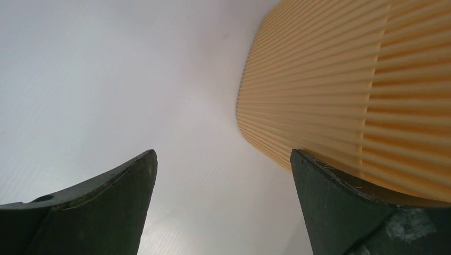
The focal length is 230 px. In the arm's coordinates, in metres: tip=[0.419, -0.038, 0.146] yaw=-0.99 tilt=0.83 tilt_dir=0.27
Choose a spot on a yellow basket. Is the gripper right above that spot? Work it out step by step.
Yellow basket: pixel (346, 79)
Spot straight below the gripper: (191, 132)
Offset right in the picture ≈ 0.056 m
Offset up in the picture ≈ 0.046 m
Picture right, in the arm's axes = (cos(yaw), sin(yaw)) = (cos(-0.99), sin(-0.99)) = (0.549, -0.836)
Picture up, in the arm's axes = (-sin(yaw), cos(yaw)) = (0.836, 0.549)
Move = offset right · picture right + offset up · picture up = 0.056 · (0.549, -0.836) + 0.046 · (0.836, 0.549) = (0.069, -0.022) m
New position = tip + move = (0.419, -0.038) + (0.069, -0.022) = (0.488, -0.060) m
Length of the move = √(0.069² + (-0.022)²) = 0.072 m
Lined up (within 0.02 m)? 0.072 ≥ 0.02, so no
